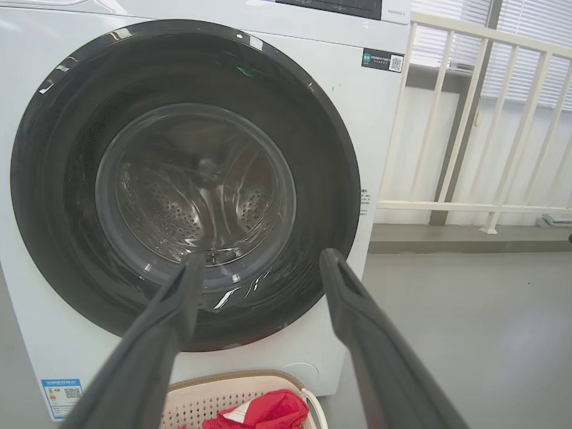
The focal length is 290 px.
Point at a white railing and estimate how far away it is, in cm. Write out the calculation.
Pixel: (496, 207)
Opposite edges: (515, 213), (546, 43)
Apparent size = sqrt((546 - 515)^2 + (213 - 43)^2) = 173 px
Actual size ≈ 92.6 cm
Distance from the camera = focal length * actual size / apparent size = 290 * 92.6 / 173 = 155.2 cm
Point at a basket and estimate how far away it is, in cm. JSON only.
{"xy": [199, 397], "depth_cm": 55.2}
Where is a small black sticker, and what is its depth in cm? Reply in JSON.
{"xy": [382, 60], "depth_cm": 42.7}
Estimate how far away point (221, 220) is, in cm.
50.4
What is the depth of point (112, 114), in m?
0.372
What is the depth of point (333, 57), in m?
0.413
